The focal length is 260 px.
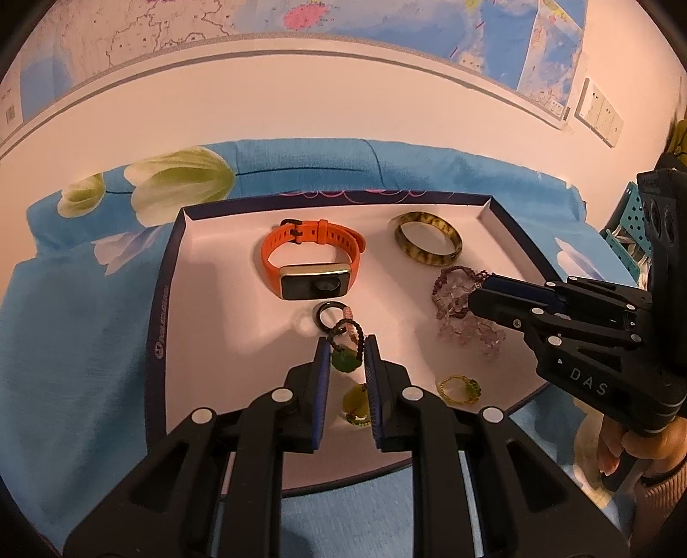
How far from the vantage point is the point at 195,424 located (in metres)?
0.06

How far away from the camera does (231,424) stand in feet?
0.23

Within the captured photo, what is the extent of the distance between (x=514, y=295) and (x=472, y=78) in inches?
10.08

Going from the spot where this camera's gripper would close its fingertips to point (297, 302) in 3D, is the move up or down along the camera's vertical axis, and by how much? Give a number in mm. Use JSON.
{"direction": "up", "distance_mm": 19}

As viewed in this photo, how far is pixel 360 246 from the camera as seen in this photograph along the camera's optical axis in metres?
0.19

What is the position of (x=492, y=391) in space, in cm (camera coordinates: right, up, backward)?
(9.3, -7.3, -13.8)

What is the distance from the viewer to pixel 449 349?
0.510 feet

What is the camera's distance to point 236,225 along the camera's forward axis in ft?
0.62

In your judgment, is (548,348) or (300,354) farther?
(300,354)

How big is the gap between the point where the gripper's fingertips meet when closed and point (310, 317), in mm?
35

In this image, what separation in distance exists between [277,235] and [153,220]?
162 millimetres

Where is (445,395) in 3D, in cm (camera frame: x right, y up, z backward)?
(5.7, -6.8, -13.3)

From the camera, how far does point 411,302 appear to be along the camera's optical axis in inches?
6.89

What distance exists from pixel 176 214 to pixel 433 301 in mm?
253

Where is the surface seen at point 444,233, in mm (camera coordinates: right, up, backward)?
(90, 39, -228)

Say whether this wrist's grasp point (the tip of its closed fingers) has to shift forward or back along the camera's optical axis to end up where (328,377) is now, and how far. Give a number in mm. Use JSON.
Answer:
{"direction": "back", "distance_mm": 34}

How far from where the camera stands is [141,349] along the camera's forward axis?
0.399 feet

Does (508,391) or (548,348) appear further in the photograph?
(508,391)

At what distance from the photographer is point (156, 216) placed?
0.718 ft

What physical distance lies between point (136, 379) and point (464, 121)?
1.307 feet

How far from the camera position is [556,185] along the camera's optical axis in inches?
13.93

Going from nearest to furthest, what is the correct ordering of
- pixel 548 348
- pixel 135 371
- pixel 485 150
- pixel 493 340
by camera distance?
1. pixel 548 348
2. pixel 135 371
3. pixel 493 340
4. pixel 485 150

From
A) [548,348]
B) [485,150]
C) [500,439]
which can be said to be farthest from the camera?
[485,150]

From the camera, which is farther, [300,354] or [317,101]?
[317,101]

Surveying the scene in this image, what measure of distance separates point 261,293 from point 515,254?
0.763 ft

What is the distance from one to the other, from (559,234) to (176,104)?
502 millimetres

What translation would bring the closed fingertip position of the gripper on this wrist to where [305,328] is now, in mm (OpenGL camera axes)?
(-23, 5, -21)
